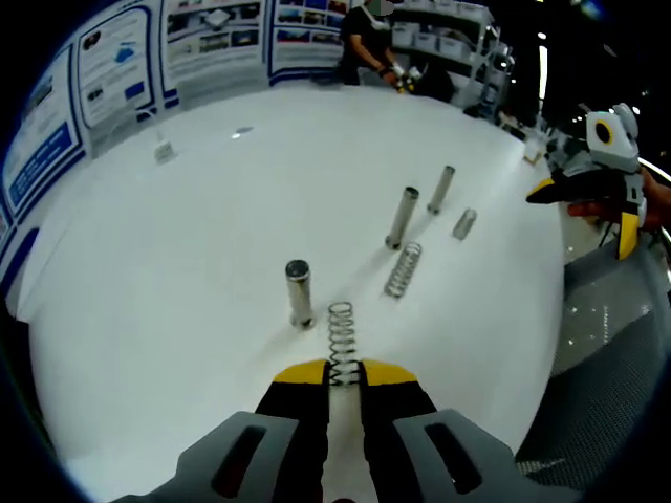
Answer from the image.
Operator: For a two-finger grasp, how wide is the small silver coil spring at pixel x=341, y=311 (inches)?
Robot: approximately 0.6 inches
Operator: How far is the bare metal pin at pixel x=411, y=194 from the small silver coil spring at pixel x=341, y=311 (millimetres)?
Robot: approximately 98 millimetres
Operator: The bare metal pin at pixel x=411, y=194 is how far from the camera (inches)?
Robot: approximately 6.0 inches
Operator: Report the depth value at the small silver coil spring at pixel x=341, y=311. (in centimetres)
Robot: approximately 15.1 centimetres
